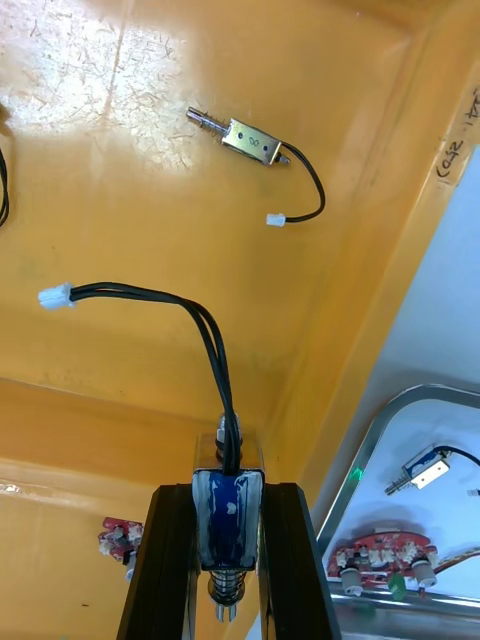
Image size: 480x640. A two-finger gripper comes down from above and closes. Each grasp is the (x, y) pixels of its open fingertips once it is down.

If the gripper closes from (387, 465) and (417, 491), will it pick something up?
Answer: Yes

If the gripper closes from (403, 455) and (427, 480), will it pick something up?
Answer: Yes

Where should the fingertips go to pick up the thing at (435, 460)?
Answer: [[391, 455], [453, 471]]

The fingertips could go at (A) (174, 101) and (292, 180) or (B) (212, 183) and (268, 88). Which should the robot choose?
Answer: B

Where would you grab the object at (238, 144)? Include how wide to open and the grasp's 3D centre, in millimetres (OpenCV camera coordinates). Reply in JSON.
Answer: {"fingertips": [[225, 169], [250, 105]], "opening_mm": 36, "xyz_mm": [4, -97, 220]}

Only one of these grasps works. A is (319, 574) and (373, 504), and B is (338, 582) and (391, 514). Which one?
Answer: B

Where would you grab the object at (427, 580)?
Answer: [[364, 581], [408, 513]]

